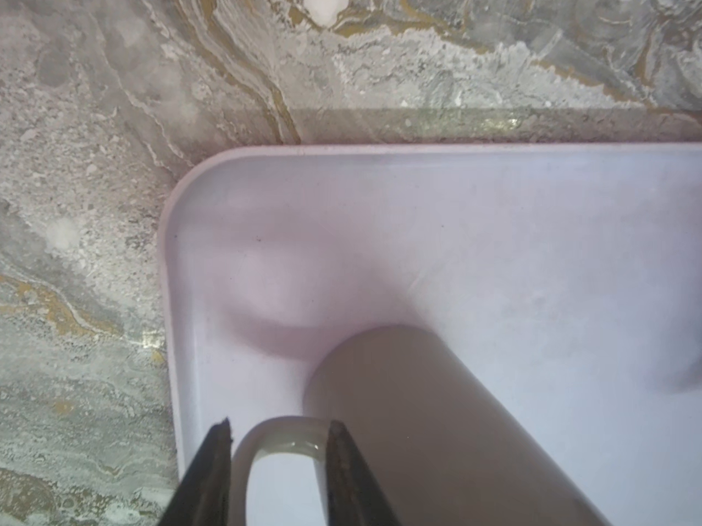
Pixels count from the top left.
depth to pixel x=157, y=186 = 127 mm
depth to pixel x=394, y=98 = 143 mm
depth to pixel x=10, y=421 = 141 mm
